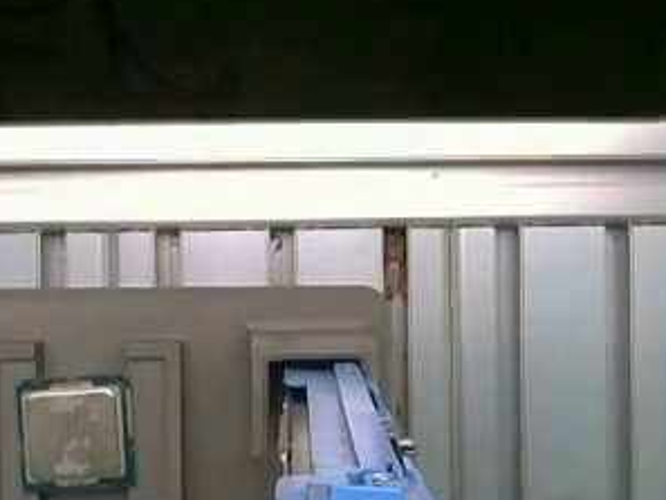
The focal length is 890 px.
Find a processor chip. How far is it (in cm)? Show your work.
Position in the image: (72, 418)
Endpoints: (73, 379), (79, 489)
Span in pixels = √((79 - 73)² + (489 - 379)²) = 110 px
Real span ≈ 3.6 cm
Depth = focal length · real span / span in pixels = 890 · 3.6 / 110 = 29.1 cm
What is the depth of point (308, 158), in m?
0.31
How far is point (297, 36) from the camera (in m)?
1.15
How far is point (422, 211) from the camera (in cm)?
31.5
